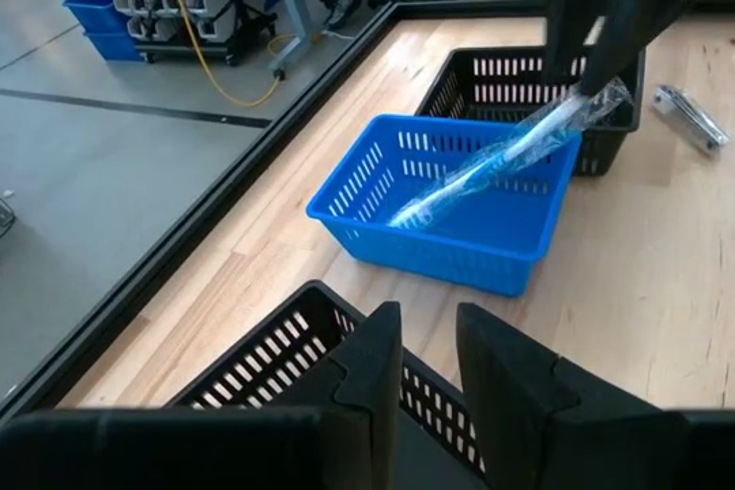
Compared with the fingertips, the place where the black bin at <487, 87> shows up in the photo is higher.
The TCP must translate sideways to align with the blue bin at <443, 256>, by 20 mm to the right.
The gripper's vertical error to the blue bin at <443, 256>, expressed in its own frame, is 38 mm down.
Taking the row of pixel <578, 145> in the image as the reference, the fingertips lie below it.
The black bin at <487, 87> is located 345 mm from the end effector's fingertips.
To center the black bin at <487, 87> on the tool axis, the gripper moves 78 mm to the right and 57 mm up.
